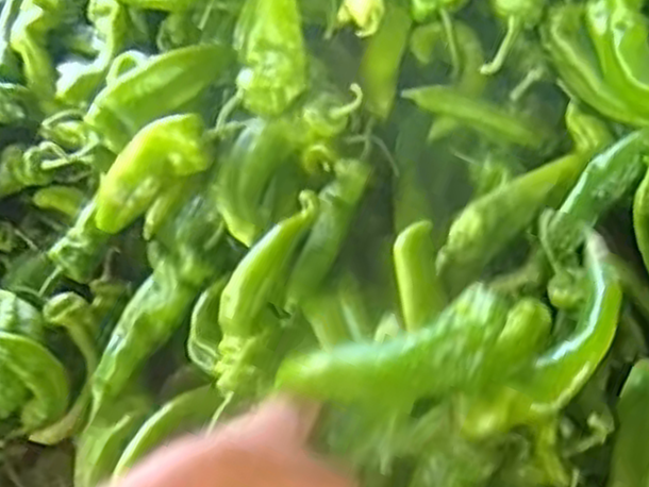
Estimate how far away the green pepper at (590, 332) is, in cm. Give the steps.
Edges: (605, 243), (534, 413)
Real span ≈ 12.6 cm
Apparent span = √((605 − 534)² + (413 − 243)²) = 184 px
Focal length ≈ 800 px
Distance = focal length × real span / apparent span = 800 × 12.6 / 184 = 54.8 cm
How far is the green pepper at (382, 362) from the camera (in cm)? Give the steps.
Edges: (275, 387), (504, 298)
Real span ≈ 16.3 cm
Apparent span = √((504 − 275)² + (387 − 298)²) = 246 px
Distance = focal length × real span / apparent span = 800 × 16.3 / 246 = 53.0 cm
